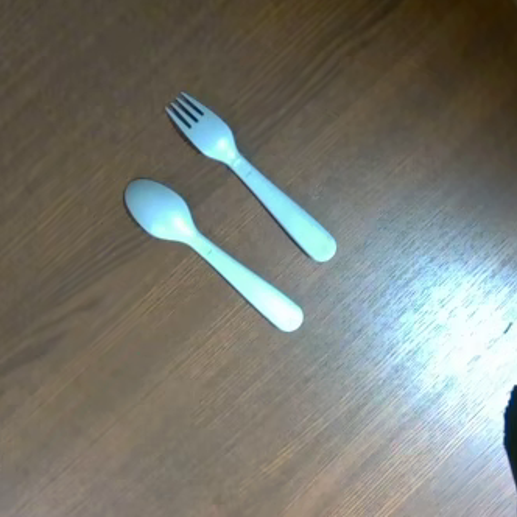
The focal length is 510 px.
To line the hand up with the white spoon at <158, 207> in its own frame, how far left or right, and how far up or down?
Shift 5.6cm to the left and 5.8cm down.
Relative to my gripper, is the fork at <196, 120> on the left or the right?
For the fork at <196, 120>, it's left.
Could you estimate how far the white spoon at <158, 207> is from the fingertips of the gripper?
The white spoon at <158, 207> is 26.9cm away.
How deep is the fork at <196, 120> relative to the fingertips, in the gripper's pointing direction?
28.2cm more.
